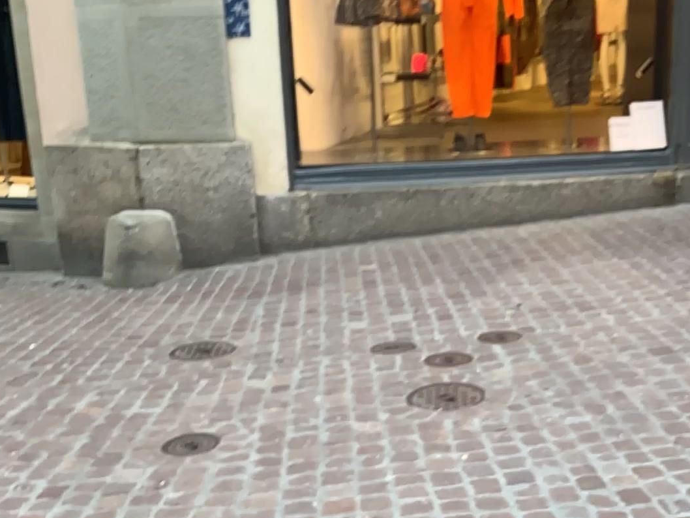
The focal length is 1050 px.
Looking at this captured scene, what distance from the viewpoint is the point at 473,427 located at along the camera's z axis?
3462mm

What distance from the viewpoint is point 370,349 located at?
4.48 meters

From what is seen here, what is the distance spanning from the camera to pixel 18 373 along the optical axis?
4.70 m

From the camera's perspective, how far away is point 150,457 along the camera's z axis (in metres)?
3.53

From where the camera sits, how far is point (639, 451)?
3.11 m

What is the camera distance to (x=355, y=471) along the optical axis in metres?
3.22

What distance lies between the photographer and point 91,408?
13.5 ft

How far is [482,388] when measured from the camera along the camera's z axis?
384 cm

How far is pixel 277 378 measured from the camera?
4.23 meters
